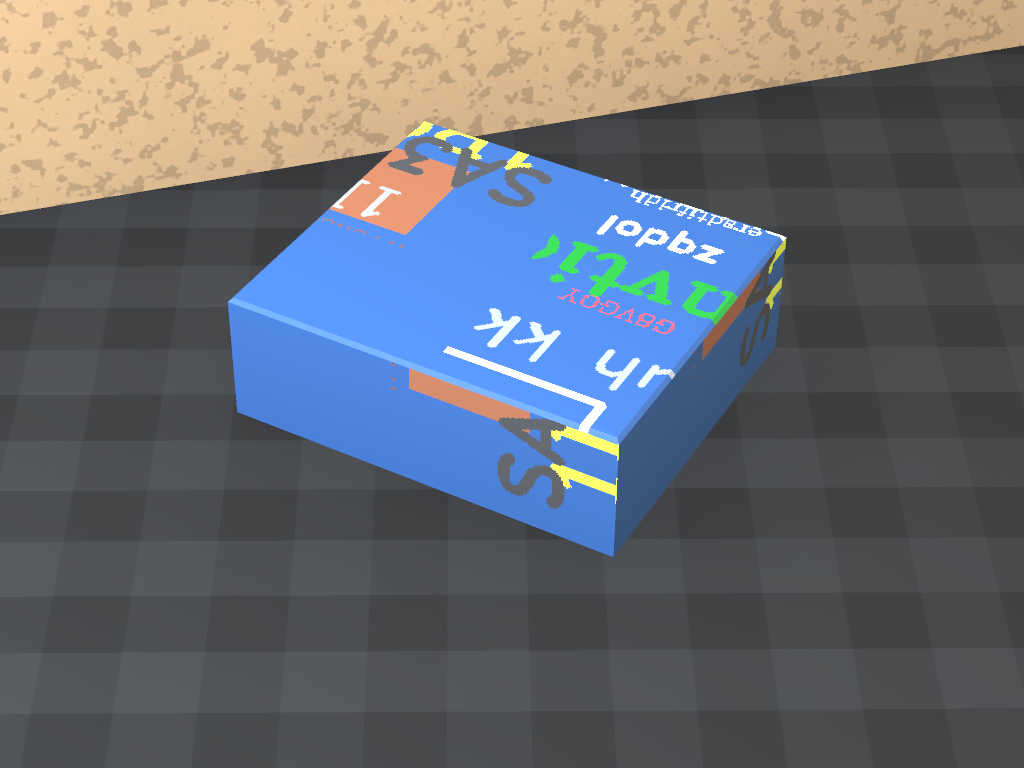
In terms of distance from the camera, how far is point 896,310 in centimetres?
48.9

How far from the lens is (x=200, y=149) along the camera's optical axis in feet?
1.686

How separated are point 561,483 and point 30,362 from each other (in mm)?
118

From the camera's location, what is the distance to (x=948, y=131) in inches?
21.34

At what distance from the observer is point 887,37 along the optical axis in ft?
1.812

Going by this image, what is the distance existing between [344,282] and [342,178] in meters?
0.082

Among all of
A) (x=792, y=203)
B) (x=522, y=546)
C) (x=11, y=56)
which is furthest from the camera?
(x=792, y=203)

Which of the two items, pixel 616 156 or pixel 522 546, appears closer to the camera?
pixel 522 546

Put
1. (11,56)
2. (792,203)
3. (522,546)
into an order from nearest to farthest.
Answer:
(522,546)
(11,56)
(792,203)

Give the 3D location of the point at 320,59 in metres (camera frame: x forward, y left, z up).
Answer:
(0.509, 0.041, 0.070)

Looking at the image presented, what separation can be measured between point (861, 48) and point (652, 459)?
0.162m

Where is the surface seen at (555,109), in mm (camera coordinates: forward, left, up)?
(536, -10, 62)

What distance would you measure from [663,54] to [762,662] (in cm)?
17.6

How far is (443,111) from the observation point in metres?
0.527

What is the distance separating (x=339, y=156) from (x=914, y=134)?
0.132 meters

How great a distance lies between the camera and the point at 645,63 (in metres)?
0.536

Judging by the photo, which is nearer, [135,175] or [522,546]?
[522,546]

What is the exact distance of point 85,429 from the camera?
0.458 meters

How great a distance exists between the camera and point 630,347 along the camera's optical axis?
433 mm

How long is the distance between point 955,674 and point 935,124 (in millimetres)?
176

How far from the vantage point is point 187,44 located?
49.7cm

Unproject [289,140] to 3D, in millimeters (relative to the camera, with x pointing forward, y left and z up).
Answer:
(519, 49, 54)
